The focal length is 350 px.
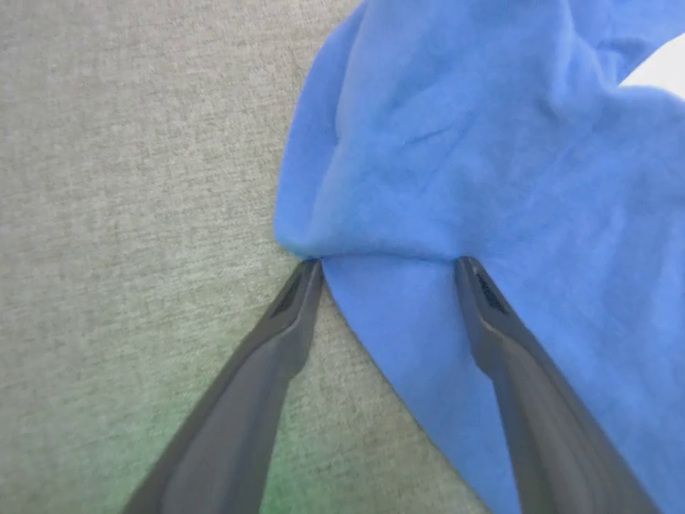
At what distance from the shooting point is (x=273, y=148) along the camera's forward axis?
11.6 centimetres

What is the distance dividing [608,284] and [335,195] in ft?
0.311

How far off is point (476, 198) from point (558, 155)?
0.034 m

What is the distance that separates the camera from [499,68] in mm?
106

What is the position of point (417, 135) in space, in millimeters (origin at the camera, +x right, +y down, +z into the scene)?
(24, -39, 109)

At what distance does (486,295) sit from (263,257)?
2.57 inches

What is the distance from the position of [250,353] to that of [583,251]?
0.358 feet

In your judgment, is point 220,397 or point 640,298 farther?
point 640,298

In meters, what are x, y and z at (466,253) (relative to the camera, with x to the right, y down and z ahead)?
(0.041, -0.001, 0.111)

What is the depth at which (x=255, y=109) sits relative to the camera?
11.9 centimetres

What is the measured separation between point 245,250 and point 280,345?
37 millimetres

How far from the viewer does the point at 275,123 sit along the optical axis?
0.387 feet

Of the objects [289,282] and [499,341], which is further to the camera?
[289,282]

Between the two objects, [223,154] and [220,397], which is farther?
[223,154]

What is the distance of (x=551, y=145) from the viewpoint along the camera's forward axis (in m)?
0.109

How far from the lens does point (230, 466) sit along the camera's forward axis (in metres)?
0.060

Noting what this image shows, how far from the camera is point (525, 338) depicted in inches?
2.93

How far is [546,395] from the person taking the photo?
0.063 m

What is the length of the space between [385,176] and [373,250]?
23 millimetres

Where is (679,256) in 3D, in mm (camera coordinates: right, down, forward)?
(109, 0, 100)

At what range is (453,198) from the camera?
0.110 meters
